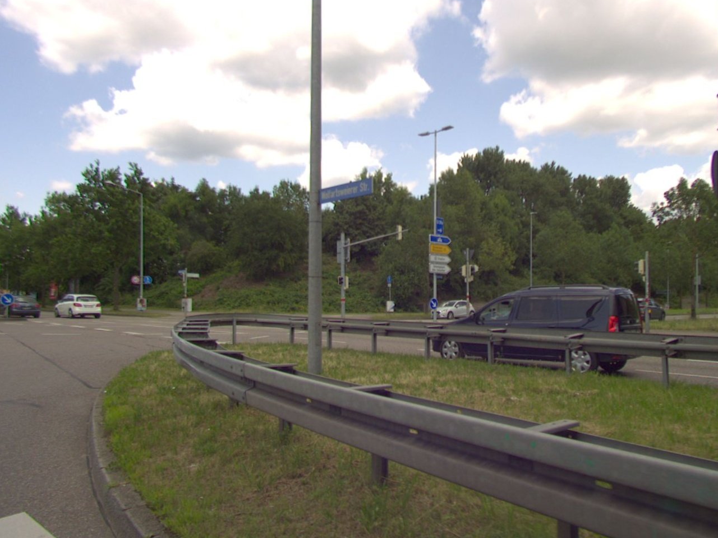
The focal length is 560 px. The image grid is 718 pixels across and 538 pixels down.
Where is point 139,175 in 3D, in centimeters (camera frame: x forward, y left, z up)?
(4916, 1862, 774)

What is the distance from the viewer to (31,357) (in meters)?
13.8

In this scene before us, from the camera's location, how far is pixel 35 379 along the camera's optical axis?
10243mm

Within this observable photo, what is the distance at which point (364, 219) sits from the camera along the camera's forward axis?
61930 mm

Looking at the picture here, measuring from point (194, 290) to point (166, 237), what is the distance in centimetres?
1141

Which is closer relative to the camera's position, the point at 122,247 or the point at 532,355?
the point at 532,355

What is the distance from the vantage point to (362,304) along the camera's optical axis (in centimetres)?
5380

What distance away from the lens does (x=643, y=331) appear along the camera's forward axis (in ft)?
30.0

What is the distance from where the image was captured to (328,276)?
5752 cm

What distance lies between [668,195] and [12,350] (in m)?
31.5

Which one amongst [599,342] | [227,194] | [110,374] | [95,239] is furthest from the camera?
[227,194]

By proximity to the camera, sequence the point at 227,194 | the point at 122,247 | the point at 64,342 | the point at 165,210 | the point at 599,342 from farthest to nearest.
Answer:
the point at 227,194
the point at 165,210
the point at 122,247
the point at 64,342
the point at 599,342

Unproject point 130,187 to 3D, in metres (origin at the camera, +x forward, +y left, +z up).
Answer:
(48.82, 19.18, 6.66)

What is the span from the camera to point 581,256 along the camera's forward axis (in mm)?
58299

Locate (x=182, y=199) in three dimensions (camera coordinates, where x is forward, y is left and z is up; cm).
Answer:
(6692, 2050, 784)

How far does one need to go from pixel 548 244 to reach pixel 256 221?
99.8 feet

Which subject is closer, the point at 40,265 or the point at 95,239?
the point at 95,239

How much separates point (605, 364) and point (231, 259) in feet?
158

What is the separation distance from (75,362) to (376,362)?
735 centimetres

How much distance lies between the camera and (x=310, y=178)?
25.5 ft

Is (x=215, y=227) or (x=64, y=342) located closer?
(x=64, y=342)

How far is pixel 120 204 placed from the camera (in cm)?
4832

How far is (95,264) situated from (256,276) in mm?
14032
